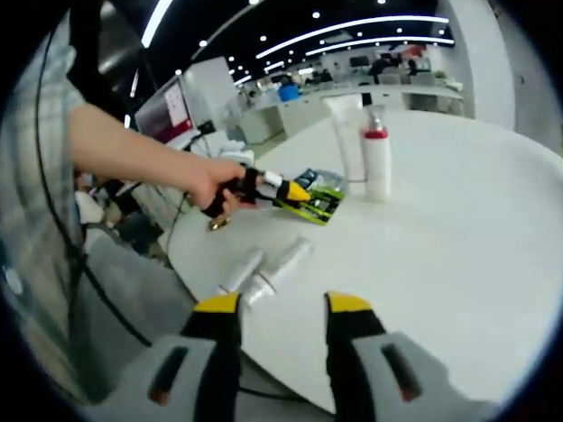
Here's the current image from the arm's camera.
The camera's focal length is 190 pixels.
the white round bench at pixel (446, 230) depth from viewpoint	204 mm
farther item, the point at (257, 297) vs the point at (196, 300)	the point at (196, 300)
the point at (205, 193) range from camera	269 mm
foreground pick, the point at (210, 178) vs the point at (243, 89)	the point at (210, 178)
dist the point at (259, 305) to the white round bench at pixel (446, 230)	296 mm
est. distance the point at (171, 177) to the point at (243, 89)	5686 mm
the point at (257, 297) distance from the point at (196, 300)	130 mm
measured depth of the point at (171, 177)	224 mm
